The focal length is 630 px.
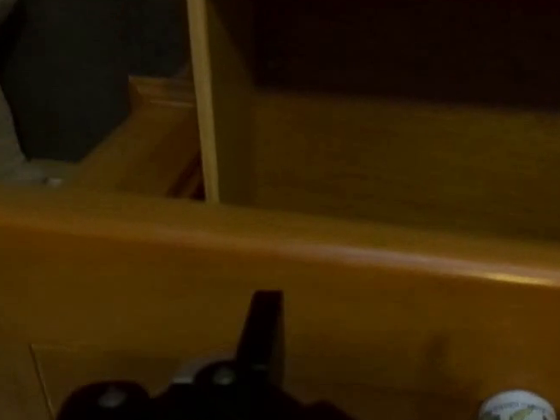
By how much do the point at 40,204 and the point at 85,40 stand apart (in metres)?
0.868

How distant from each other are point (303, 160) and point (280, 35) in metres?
0.109

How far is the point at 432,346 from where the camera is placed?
0.315m

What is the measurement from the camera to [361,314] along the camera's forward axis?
0.313m

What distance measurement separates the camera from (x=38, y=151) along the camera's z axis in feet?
4.169

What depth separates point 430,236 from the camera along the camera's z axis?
12.13 inches

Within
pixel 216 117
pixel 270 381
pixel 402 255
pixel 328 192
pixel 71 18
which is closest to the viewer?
pixel 270 381

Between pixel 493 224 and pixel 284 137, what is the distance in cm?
20.2

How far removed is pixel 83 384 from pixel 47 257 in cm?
9.6

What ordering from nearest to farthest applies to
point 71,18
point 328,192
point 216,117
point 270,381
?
point 270,381 → point 216,117 → point 328,192 → point 71,18

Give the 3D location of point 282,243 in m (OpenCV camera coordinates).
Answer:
(0.002, 0.016, 0.308)

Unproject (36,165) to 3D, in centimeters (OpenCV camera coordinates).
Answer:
(-47.4, -8.6, 128.2)

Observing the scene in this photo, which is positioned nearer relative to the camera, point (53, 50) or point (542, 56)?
point (542, 56)

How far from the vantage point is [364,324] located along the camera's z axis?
1.037 feet

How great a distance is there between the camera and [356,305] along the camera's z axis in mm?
311

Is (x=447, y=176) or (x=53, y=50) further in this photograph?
(x=53, y=50)

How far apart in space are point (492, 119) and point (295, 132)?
165 mm

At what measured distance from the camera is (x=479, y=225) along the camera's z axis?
0.551 m

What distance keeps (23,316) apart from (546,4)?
1.341 feet

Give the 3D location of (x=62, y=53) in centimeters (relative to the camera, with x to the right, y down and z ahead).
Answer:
(-37.9, -27.4, 115.3)

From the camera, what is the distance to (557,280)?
0.285 m

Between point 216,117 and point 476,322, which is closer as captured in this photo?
point 476,322

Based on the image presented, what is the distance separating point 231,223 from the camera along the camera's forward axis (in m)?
0.321
